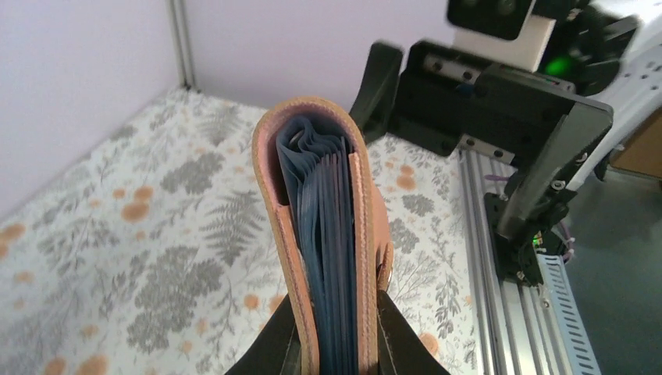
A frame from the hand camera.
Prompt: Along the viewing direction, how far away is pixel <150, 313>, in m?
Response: About 0.428 m

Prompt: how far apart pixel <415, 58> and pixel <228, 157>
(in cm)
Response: About 51.3 cm

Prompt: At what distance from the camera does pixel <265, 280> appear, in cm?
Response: About 48.2 cm

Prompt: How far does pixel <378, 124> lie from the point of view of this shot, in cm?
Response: About 23.1 cm

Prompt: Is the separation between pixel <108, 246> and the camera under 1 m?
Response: Yes

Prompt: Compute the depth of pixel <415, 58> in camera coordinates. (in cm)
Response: About 22.2 cm

